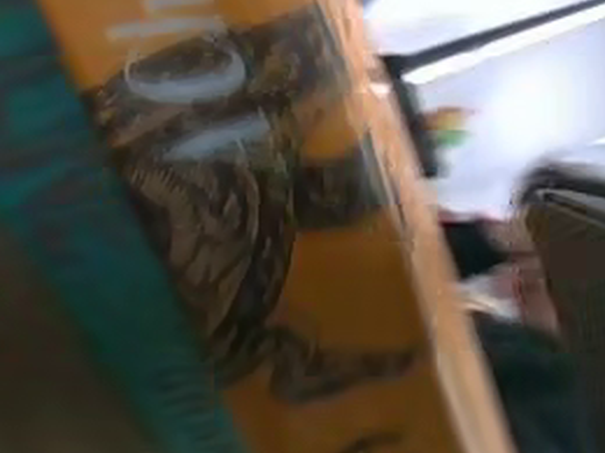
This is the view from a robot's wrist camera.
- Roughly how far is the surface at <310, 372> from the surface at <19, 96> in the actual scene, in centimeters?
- Close to 4.2 cm.
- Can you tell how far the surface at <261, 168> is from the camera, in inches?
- 3.3 in from the camera.
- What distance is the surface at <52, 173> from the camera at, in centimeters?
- 10.2 cm.
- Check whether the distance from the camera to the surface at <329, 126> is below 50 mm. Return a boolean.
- False
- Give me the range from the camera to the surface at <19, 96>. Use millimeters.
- 95 mm, roughly.
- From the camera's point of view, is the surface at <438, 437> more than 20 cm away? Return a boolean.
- False
